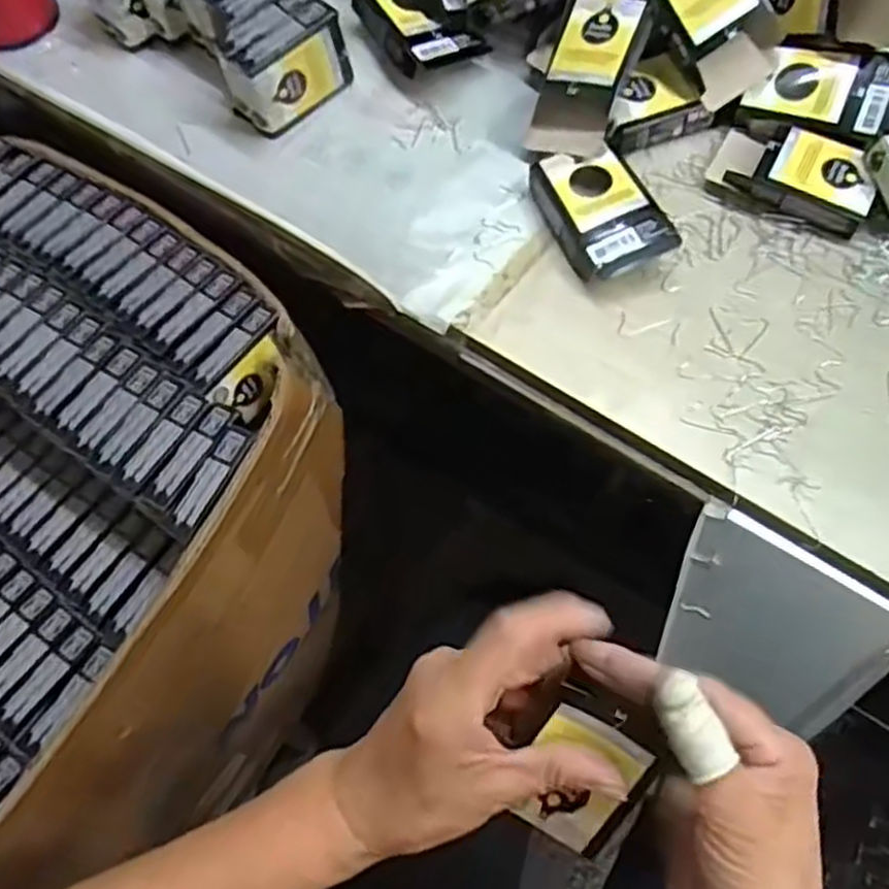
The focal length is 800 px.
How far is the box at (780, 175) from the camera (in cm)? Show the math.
Edge pixels: (721, 142), (874, 205)
Real span ≈ 10.1 cm
Apparent span = √((874 - 721)² + (205 - 142)²) = 165 px
Distance = focal length × real span / apparent span = 800 × 10.1 / 165 = 49.0 cm
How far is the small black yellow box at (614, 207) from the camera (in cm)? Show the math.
Edge pixels: (553, 154), (623, 271)
Real span ≈ 8.3 cm
Apparent span = √((623 - 553)² + (271 - 154)²) = 136 px
Distance = focal length × real span / apparent span = 800 × 8.3 / 136 = 48.8 cm
